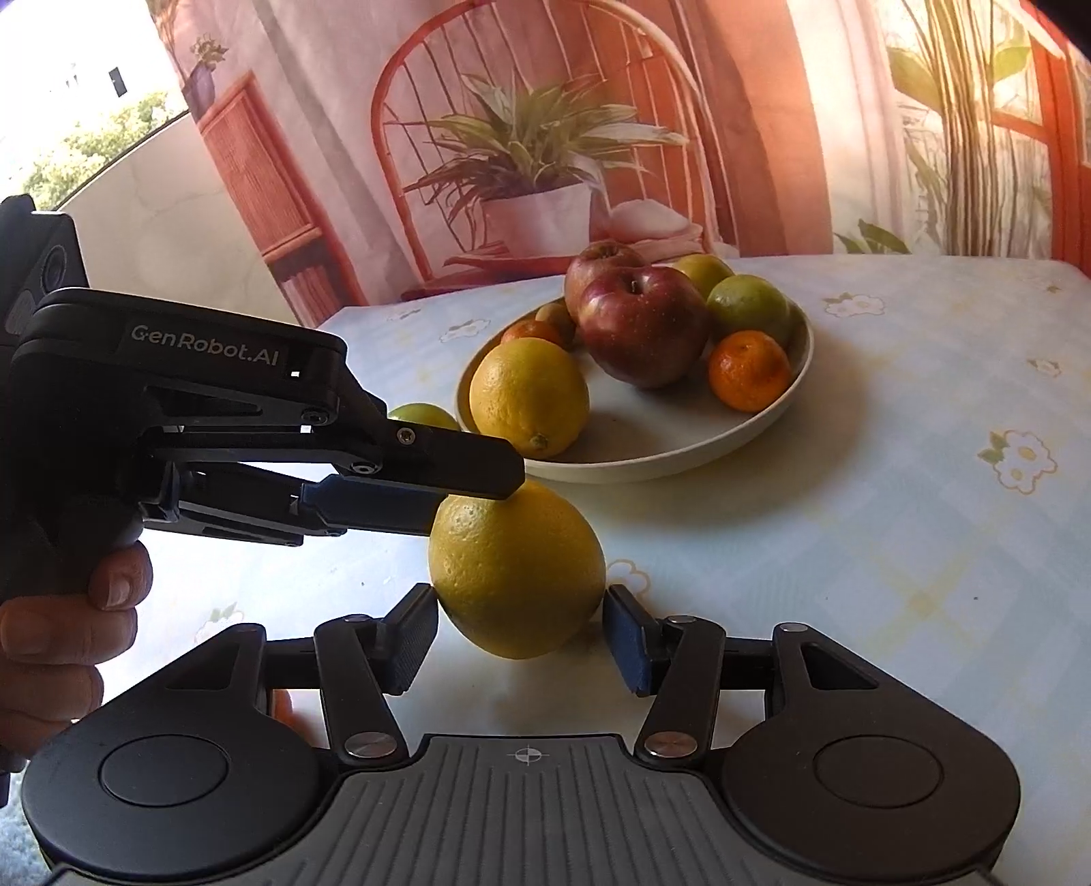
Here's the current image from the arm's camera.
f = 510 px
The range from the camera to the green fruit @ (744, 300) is 8.9 inches.
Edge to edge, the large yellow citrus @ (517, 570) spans 1.8 inches.
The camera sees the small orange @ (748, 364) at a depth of 8.0 inches.
